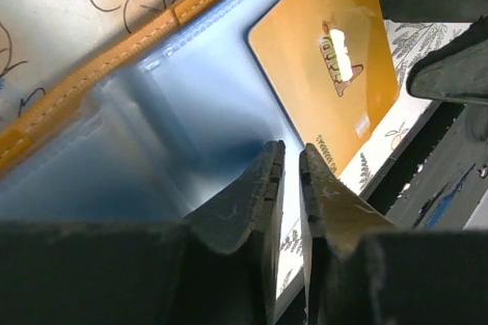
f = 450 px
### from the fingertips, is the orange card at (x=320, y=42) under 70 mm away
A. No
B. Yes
B

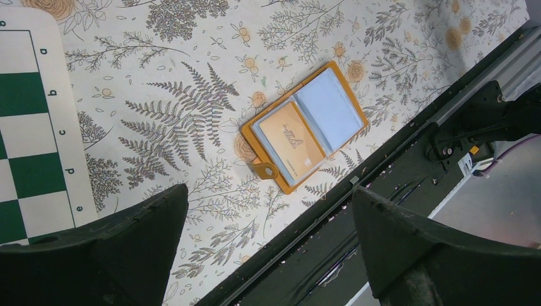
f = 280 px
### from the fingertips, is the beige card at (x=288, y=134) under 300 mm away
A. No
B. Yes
B

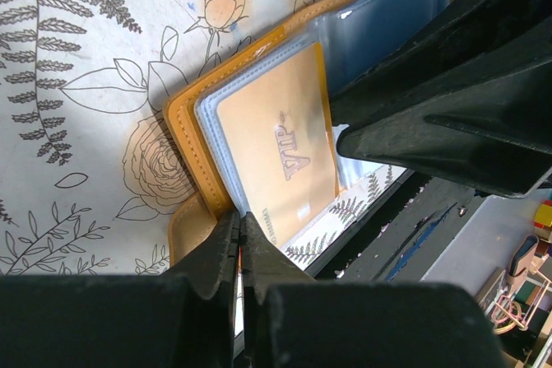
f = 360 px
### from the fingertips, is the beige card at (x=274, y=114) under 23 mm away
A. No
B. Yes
A

